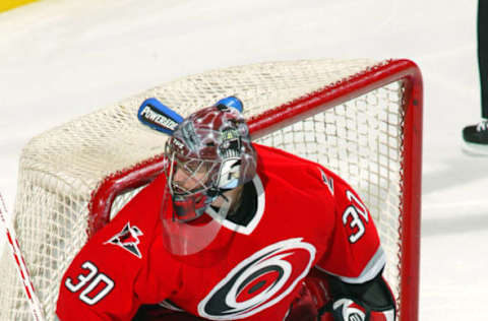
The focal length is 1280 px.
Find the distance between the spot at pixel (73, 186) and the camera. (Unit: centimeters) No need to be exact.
353 centimeters
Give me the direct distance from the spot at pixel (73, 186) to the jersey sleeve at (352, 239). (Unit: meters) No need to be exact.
0.81 meters
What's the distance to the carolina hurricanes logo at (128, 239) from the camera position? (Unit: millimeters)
3349 millimeters
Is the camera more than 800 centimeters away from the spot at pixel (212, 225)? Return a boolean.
false
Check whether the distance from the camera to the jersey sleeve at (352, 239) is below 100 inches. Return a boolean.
false
